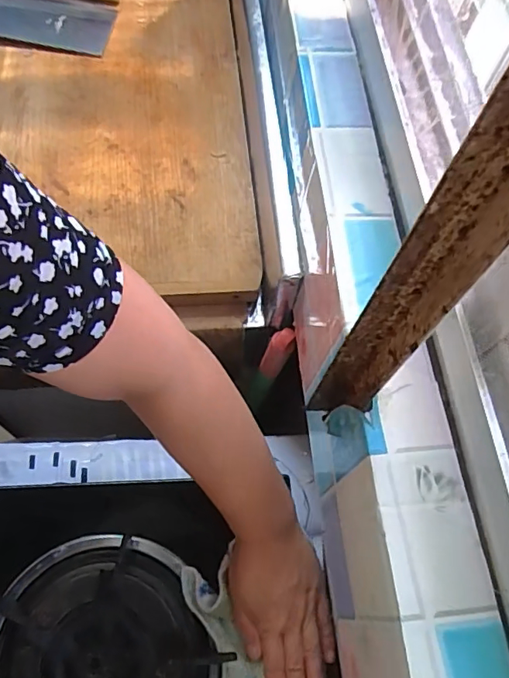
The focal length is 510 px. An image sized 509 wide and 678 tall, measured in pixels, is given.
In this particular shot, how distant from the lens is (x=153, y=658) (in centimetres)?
42.6

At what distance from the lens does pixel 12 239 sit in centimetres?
23.9

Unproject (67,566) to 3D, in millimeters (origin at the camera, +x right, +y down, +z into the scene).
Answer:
(-177, 215, 460)

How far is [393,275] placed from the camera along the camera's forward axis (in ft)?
0.830

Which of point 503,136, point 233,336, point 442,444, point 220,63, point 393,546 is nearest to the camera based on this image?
point 503,136

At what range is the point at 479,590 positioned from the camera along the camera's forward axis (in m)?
0.310

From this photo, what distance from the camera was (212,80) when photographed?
0.732m

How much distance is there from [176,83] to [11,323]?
1.887 ft

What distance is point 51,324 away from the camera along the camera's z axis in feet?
0.888

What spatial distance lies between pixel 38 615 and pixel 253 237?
45.0 centimetres

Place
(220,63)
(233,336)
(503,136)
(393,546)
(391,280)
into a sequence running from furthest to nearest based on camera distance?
(220,63) > (233,336) > (393,546) > (391,280) > (503,136)

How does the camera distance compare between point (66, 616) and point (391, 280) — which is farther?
point (66, 616)

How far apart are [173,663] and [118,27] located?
0.811m

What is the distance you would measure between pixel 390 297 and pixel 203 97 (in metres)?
0.556

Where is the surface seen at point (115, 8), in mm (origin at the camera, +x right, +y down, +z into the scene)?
(-207, -482, 777)

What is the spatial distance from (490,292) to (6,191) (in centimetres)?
27.8

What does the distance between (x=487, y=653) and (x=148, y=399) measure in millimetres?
258

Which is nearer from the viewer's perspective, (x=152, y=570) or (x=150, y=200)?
(x=152, y=570)

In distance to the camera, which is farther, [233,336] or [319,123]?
[233,336]

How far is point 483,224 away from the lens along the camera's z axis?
0.707ft

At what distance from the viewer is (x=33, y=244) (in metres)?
0.250

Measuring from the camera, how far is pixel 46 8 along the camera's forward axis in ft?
2.505

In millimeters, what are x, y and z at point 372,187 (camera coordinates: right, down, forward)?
(97, -125, 444)
